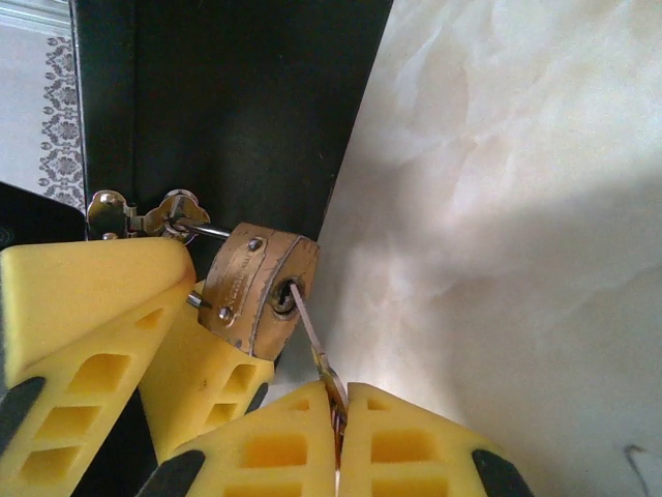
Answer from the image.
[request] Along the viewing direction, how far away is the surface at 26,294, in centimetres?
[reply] Roughly 8.2 cm from the viewpoint.
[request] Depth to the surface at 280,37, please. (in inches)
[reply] Somewhere near 4.9 in.
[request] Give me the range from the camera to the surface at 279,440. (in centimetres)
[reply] The depth is 7.2 cm.
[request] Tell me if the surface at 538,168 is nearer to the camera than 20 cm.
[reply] yes
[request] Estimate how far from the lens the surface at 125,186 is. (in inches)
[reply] 5.3 in or so.
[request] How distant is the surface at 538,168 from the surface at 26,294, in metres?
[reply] They're about 0.103 m apart.
